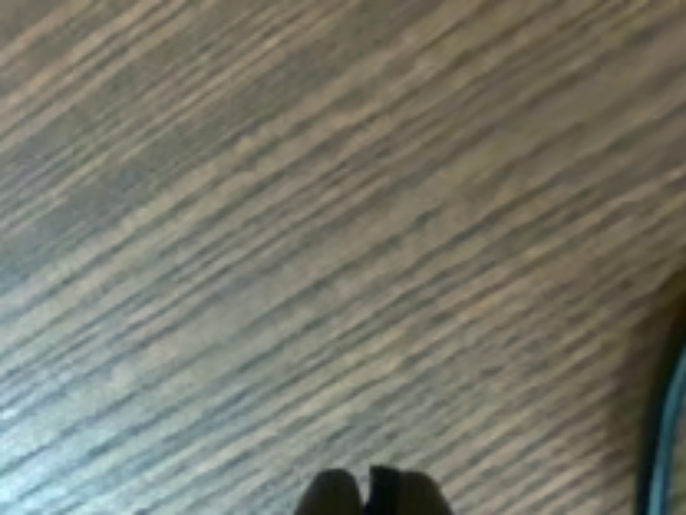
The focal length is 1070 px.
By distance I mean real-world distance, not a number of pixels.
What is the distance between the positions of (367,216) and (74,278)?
4.0cm

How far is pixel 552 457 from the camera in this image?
12.5cm

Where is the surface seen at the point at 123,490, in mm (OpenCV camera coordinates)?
(-27, 29, 140)

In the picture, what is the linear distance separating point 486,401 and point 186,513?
0.04 meters

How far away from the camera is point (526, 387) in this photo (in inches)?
4.95

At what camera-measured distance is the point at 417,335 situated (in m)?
0.13

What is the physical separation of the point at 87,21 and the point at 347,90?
3.7cm

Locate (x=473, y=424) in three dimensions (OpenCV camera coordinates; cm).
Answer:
(1.5, 1.9, 12.8)

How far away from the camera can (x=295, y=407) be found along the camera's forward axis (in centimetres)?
13.4

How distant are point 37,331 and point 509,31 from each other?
0.237 feet

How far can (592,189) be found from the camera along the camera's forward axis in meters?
0.12

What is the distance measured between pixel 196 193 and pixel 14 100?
29 millimetres

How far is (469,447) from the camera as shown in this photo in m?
0.13

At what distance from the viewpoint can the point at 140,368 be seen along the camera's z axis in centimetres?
13.9

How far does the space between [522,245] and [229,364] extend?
0.04 metres

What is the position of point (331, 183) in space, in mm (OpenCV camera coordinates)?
(-1, -9, 132)

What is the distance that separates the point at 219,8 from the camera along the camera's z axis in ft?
0.44

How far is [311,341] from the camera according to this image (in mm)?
133
